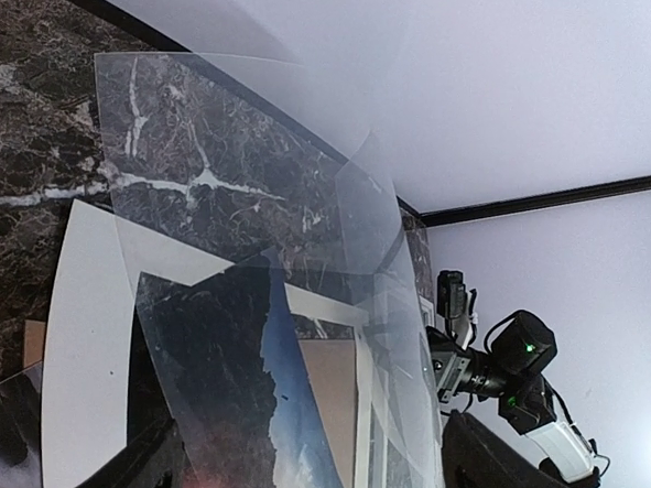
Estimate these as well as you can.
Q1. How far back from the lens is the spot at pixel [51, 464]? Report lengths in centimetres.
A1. 12.3 cm

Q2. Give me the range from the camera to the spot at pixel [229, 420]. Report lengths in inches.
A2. 9.4 in

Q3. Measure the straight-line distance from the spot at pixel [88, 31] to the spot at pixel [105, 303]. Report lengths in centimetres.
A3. 16.2 cm

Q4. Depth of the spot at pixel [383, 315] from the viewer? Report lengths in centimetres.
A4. 45.9 cm

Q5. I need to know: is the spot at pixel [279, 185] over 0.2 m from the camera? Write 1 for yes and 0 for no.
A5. 1

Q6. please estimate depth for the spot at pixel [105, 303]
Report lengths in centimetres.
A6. 17.2 cm

